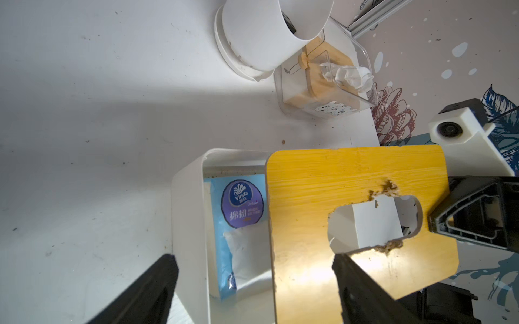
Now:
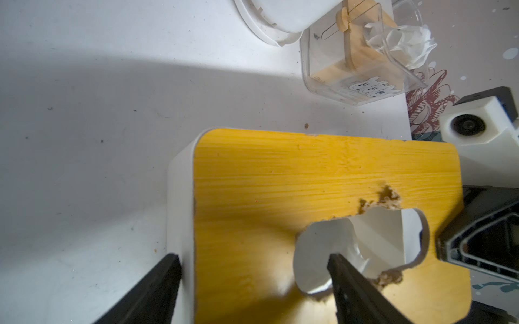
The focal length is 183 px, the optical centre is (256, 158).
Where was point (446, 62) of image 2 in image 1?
[400, 82]
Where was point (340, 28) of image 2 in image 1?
[302, 67]
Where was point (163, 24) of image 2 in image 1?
[166, 73]
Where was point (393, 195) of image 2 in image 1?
moved
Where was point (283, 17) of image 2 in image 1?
[257, 61]
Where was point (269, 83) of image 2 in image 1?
[250, 109]
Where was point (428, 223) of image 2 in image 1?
moved
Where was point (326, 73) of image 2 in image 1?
[296, 99]
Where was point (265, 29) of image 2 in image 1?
[245, 68]
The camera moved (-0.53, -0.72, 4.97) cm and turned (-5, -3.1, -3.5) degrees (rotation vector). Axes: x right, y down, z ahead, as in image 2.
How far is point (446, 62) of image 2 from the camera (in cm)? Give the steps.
In image 1: (400, 82)
Lens distortion: small, but non-square pixels can throw off triangulation
Depth by eye: about 53.7 cm
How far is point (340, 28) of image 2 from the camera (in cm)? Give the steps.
In image 1: (302, 67)
Lens distortion: small, but non-square pixels can throw off triangulation
Depth by eye: about 21.7 cm
